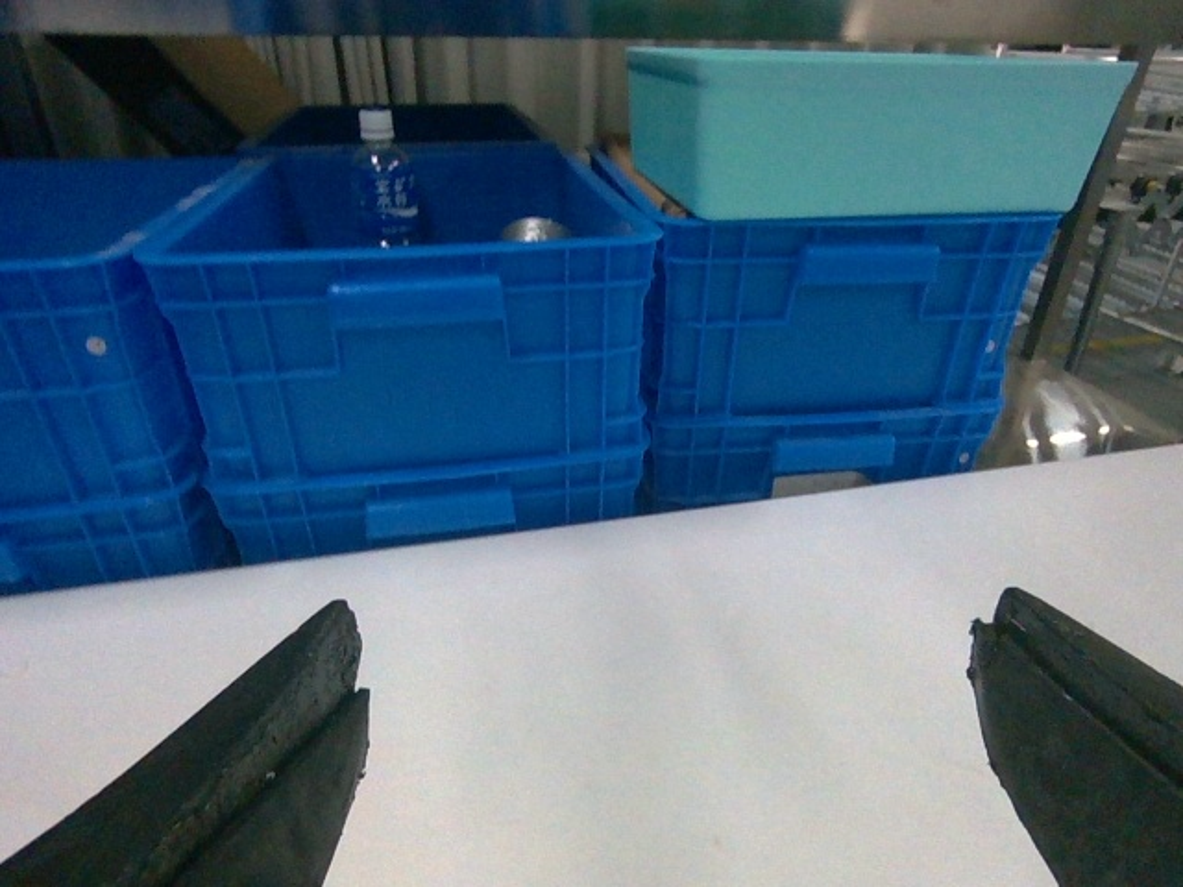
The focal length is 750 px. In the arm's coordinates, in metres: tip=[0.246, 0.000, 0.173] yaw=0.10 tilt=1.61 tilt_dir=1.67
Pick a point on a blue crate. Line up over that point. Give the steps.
Blue crate: at (342, 359)
Going straight down, the gripper lands: below the picture
Error right in the picture ≈ -0.175 m
Error up in the picture ≈ 0.367 m
Picture right, in the arm's axes = (cos(yaw), sin(yaw)) = (cos(0.10), sin(0.10)) = (0.995, 0.100)
Picture up, in the arm's axes = (-sin(yaw), cos(yaw)) = (-0.100, 0.995)
Move = error right × picture right + error up × picture up = -0.175 × (0.995, 0.100) + 0.367 × (-0.100, 0.995) = (-0.211, 0.348) m
Goal = tip + move = (0.246, 0.000) + (-0.211, 0.348) = (0.035, 0.348) m
Length of the move = √((-0.211)² + 0.348²) = 0.407 m
Lined up already (within 0.02 m)? 0.407 ≥ 0.02, so no
